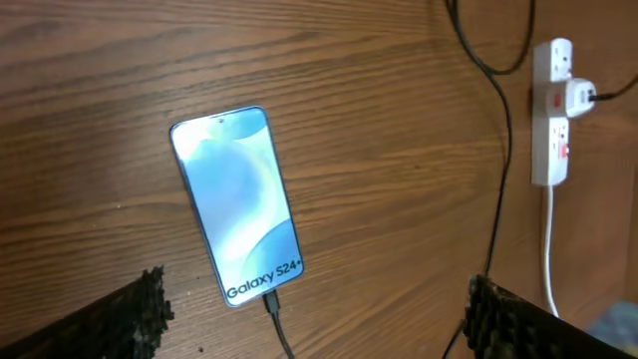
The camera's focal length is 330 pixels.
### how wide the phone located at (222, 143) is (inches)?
3 in

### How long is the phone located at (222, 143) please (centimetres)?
16 cm

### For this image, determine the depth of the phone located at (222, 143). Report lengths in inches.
10 in

